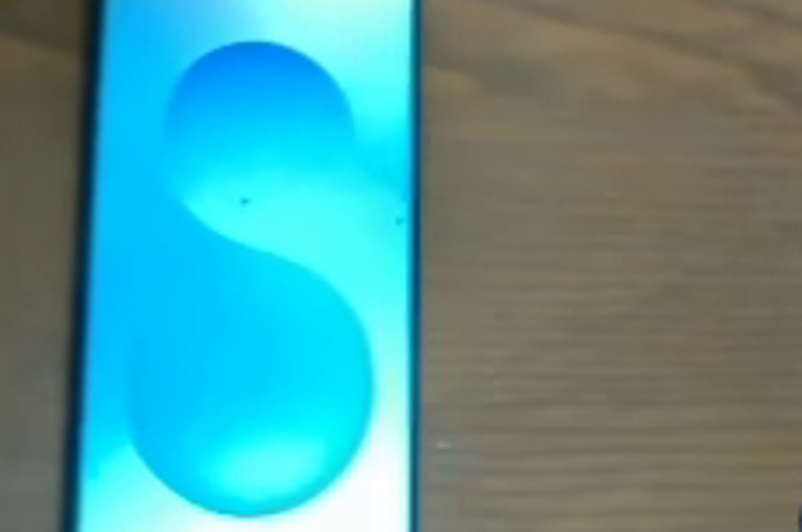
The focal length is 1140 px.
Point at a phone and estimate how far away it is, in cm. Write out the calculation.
Location: (239, 526)
Opposite edges: (85, 288), (414, 291)
Apparent span = sqrt((414 - 85)^2 + (291 - 288)^2) = 329 px
Actual span ≈ 7.3 cm
Depth = focal length * actual span / apparent span = 1140 * 7.3 / 329 = 25.3 cm
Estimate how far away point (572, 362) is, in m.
0.271
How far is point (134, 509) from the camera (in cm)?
23.1
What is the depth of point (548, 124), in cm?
27.9
